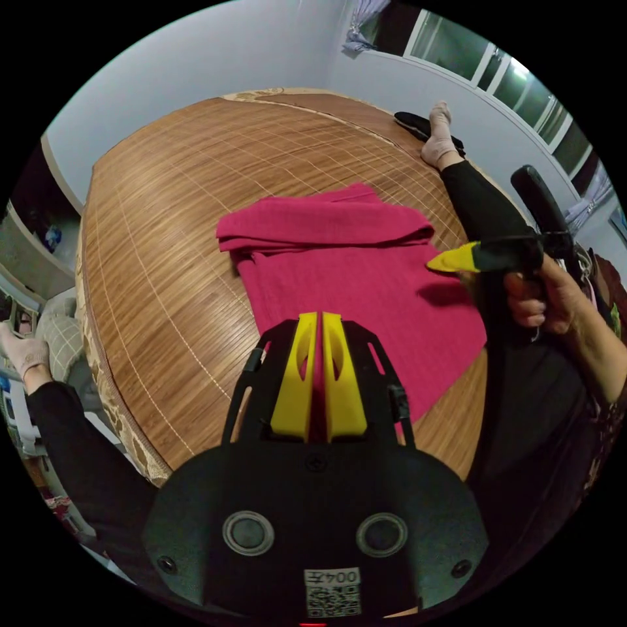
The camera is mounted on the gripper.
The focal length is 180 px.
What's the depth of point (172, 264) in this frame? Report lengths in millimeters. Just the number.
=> 202
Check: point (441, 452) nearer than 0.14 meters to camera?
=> no
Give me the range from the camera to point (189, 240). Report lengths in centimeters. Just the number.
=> 21.7
